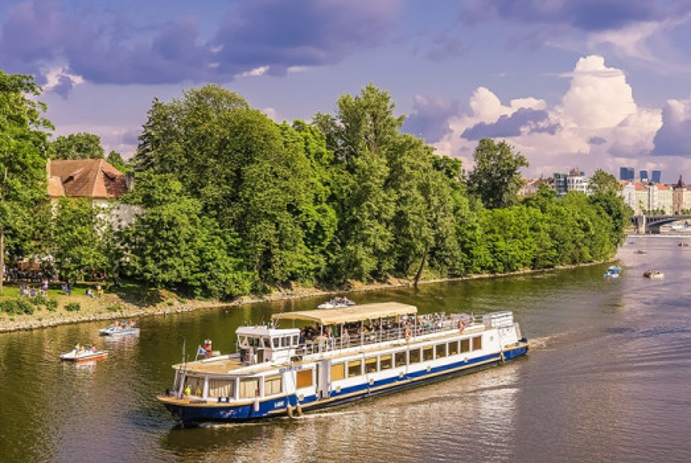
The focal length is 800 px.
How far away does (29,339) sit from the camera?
71.1 meters

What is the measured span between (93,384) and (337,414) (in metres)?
17.7

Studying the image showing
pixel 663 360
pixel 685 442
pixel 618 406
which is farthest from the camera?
pixel 663 360

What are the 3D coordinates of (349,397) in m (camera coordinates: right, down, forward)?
(0.27, 10.81, 51.71)

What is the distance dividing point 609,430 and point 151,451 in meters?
25.1

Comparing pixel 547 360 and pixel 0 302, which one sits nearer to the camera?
pixel 547 360

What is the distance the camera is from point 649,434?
43503 millimetres

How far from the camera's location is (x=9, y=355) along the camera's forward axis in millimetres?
63439

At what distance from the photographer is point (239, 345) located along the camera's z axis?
50.6m

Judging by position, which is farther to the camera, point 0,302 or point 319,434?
point 0,302

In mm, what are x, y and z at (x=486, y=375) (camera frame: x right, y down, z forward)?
(10961, 11116, 61382)

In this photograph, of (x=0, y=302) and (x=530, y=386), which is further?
(x=0, y=302)

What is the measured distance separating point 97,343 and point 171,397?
2686 cm

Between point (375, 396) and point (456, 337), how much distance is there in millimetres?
10874

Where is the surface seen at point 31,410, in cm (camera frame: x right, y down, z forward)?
(-1890, 1078, 4805)

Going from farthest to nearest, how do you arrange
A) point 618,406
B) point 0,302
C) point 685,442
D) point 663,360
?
point 0,302 > point 663,360 > point 618,406 > point 685,442

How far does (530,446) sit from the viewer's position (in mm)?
41892

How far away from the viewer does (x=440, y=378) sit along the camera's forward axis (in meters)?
59.6

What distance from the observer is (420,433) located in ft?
147

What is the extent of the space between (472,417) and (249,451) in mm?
14450

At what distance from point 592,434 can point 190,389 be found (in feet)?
74.8

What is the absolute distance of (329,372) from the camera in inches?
1989

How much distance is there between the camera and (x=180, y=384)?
152 feet
